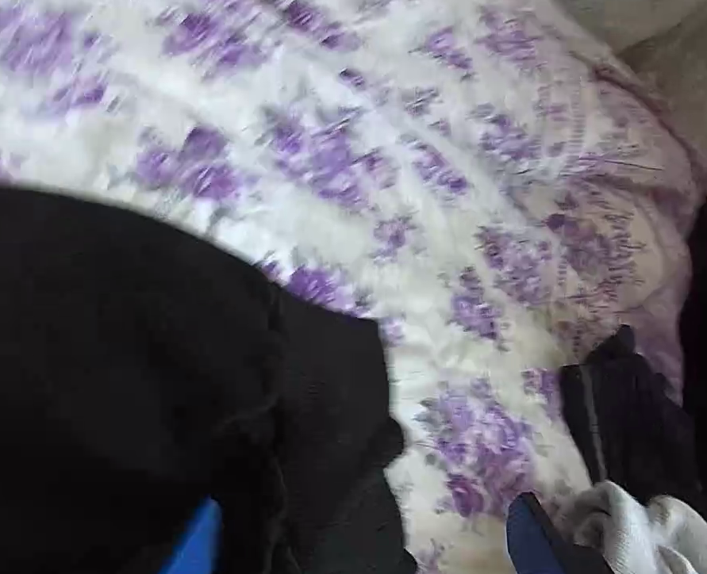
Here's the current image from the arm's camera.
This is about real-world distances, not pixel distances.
[INFO] distance the point at (197, 427) to the point at (39, 123): 11 cm
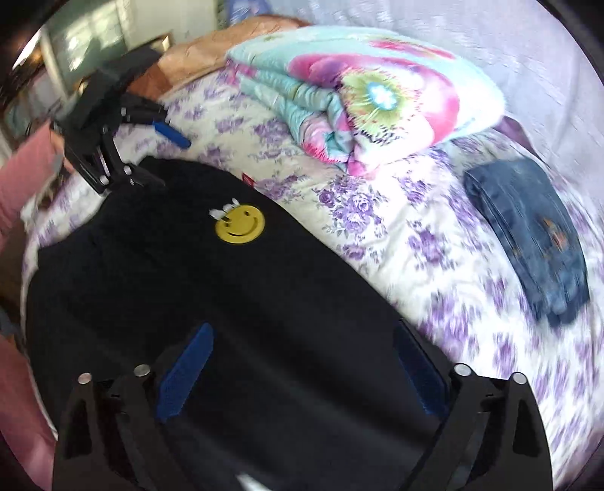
[INFO] distance the point at (144, 287) to the point at (248, 87): 34 cm
